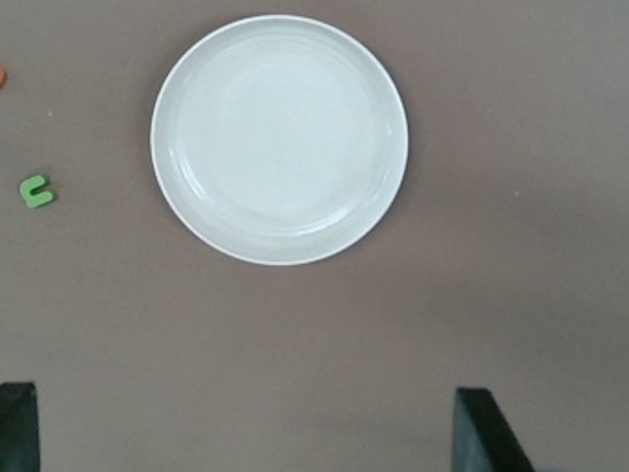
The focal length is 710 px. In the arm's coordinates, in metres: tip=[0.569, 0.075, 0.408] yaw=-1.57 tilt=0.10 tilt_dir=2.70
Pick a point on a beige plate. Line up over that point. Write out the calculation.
Beige plate: at (277, 139)
Spot straight below the gripper: (302, 115)
Offset right in the image ≈ -0.021 m
Offset up in the image ≈ -0.020 m
Image right, in the arm's axes = (cos(yaw), sin(yaw)) = (cos(-1.57), sin(-1.57)) = (0.001, -1.000)
Image up, in the arm's axes = (-sin(yaw), cos(yaw)) = (1.000, 0.001)
Move = offset right × image right + offset up × image up = -0.021 × (0.001, -1.000) + (-0.020) × (1.000, 0.001) = (-0.020, 0.021) m
New position = tip + move = (0.569, 0.075) + (-0.020, 0.021) = (0.549, 0.096) m
Distance to move = √((-0.020)² + 0.021²) = 0.029 m
Lined up before the move (within 0.02 m)? 0.029 ≥ 0.02, so no
